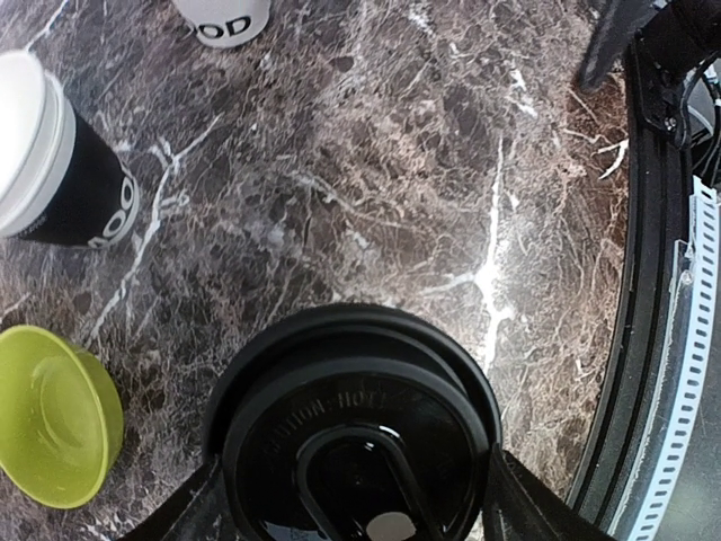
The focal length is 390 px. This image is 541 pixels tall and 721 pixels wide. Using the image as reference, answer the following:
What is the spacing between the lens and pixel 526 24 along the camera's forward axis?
0.264 m

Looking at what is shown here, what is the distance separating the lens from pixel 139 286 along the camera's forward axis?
0.740 feet

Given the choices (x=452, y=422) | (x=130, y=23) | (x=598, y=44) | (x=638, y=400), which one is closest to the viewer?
(x=598, y=44)

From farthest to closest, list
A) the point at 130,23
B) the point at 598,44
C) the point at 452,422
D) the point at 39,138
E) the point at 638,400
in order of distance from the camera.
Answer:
the point at 130,23
the point at 638,400
the point at 39,138
the point at 452,422
the point at 598,44

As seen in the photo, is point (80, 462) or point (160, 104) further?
point (160, 104)

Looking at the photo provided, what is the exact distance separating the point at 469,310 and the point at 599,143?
0.583 ft

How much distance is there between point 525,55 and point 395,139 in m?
0.143

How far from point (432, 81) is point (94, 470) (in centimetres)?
35.2

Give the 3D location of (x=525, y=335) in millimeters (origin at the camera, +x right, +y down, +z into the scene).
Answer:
(113, 41, 231)

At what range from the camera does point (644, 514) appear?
0.214 metres

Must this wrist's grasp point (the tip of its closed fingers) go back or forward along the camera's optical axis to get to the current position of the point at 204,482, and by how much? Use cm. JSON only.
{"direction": "back", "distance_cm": 1.9}

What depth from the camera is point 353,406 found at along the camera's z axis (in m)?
0.088

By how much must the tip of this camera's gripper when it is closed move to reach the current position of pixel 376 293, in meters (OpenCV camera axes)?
(0.013, -0.041, 0.139)

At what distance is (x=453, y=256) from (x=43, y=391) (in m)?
0.294

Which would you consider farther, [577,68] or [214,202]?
[577,68]

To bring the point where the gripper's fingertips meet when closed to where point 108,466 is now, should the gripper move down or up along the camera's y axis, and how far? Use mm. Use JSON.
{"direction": "down", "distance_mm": 54}

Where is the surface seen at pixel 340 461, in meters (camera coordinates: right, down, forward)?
(-0.003, 0.047, 0.089)

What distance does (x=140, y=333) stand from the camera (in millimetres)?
222

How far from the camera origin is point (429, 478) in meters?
0.089

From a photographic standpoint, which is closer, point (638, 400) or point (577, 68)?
point (638, 400)

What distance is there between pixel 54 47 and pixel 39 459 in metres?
0.351

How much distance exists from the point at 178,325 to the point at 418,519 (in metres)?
0.188

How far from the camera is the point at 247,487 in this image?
0.083 meters

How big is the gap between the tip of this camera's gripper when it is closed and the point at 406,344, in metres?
0.038

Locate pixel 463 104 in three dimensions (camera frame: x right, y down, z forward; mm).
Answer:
(80, -119, 250)

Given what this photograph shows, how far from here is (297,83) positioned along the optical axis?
0.808ft

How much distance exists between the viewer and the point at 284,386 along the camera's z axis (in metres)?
0.085
